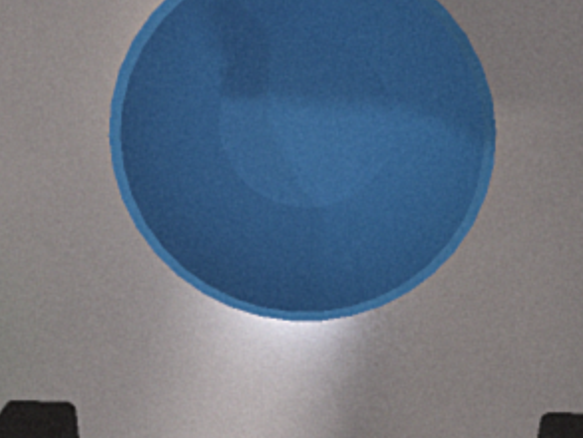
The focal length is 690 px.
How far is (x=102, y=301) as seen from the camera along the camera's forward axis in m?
0.236

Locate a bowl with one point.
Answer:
(303, 132)

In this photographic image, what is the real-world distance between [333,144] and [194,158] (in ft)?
0.138

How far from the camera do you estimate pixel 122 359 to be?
244 mm

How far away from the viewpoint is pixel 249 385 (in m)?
0.245

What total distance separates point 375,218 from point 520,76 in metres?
0.061

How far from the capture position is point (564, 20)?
19.4 cm

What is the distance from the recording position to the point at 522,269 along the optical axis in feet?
0.731

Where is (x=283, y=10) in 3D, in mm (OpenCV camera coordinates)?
(-2, -58, 189)

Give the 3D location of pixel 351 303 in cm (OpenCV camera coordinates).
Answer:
(1.7, 2.4, 19.6)

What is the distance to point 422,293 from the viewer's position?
0.228 metres

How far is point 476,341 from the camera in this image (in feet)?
0.765

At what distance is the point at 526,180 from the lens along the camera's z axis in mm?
212
